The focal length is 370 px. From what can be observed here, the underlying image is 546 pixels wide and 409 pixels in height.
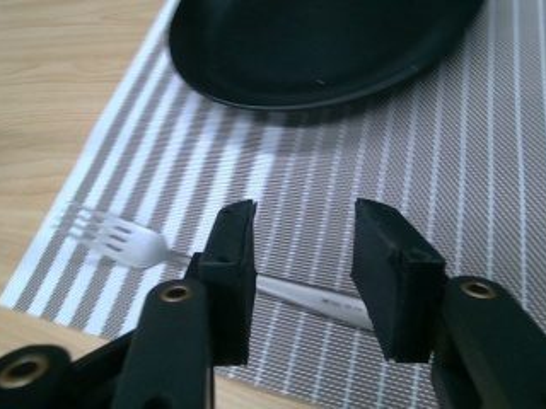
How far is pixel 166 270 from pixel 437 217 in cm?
14.5

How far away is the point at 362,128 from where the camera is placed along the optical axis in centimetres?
21.5

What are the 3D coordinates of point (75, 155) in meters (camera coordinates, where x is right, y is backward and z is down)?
(-0.145, -0.272, -0.036)

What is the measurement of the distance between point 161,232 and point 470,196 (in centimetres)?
16.8

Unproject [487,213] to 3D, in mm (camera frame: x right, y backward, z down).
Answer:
(101, -173, 4)

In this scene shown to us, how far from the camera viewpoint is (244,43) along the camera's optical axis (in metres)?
0.27

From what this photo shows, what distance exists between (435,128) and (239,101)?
112 mm

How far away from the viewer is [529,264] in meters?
0.16

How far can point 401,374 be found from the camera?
0.498ft

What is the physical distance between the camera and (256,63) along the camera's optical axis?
0.25 metres

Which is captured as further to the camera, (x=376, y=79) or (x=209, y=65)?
(x=209, y=65)

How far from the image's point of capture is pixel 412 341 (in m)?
0.08

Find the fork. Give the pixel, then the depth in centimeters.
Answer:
(127, 244), 22.0 centimeters

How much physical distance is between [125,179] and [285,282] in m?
0.13

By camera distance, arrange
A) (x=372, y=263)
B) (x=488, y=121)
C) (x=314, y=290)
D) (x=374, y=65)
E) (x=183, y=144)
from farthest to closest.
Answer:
(x=183, y=144) → (x=374, y=65) → (x=488, y=121) → (x=314, y=290) → (x=372, y=263)

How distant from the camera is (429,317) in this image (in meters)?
0.08

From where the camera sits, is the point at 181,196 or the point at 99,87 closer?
the point at 181,196

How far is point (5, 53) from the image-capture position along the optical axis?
0.38 meters

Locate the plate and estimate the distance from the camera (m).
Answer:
(314, 43), 0.249 m

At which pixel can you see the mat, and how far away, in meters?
[468,171], 0.186 meters
